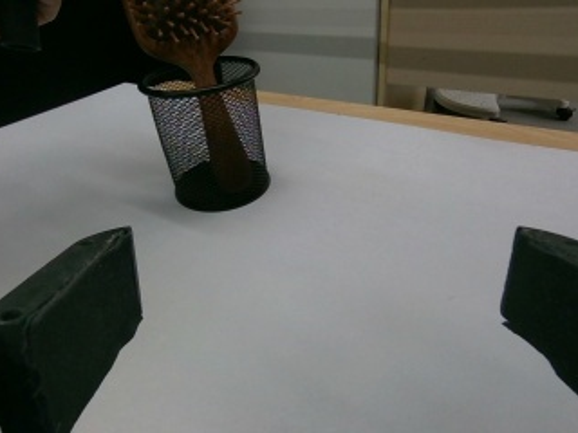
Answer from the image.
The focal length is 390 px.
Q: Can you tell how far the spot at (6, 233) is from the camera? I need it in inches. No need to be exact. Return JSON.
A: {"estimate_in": 12}
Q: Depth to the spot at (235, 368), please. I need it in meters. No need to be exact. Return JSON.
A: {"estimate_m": 0.19}
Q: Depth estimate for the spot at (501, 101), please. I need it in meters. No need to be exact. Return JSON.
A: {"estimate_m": 1.91}
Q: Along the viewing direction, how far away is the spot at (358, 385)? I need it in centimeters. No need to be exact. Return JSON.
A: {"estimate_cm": 18}
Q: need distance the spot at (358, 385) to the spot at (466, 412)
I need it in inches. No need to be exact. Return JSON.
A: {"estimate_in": 2}
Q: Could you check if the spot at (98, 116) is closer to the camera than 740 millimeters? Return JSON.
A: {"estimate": true}
